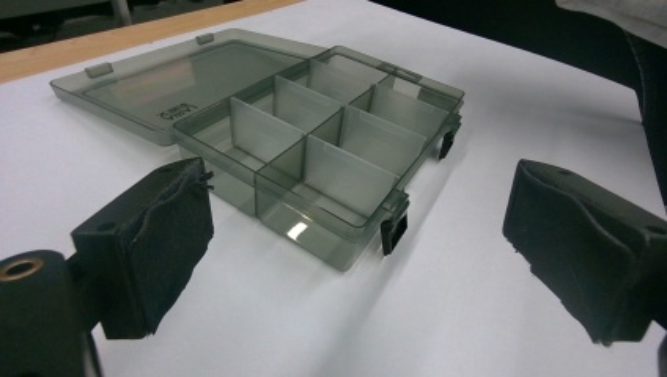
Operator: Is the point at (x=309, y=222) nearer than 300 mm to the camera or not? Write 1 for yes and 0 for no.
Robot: 1
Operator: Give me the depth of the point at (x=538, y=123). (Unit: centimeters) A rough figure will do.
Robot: About 37 cm.
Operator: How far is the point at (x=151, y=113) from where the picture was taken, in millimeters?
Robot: About 273 mm.
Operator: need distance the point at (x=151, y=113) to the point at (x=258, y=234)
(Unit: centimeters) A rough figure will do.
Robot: About 15 cm.
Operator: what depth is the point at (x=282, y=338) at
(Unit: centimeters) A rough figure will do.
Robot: About 16 cm.
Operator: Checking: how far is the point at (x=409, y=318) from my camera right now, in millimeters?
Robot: About 178 mm.
